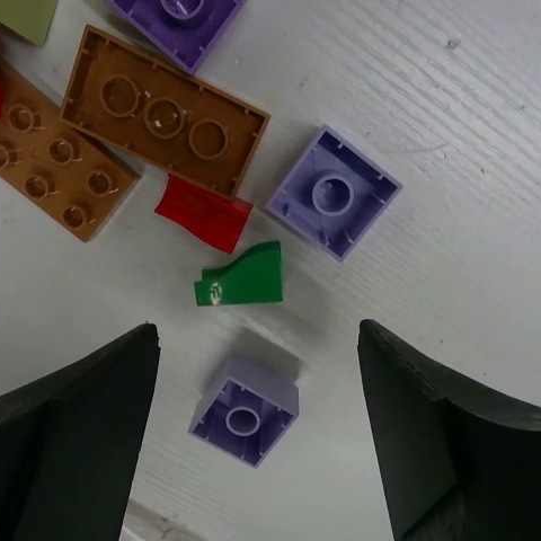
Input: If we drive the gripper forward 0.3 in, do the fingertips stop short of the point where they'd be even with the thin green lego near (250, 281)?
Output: Yes
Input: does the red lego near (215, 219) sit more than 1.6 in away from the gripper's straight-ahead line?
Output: No
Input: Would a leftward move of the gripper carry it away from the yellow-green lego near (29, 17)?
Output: No
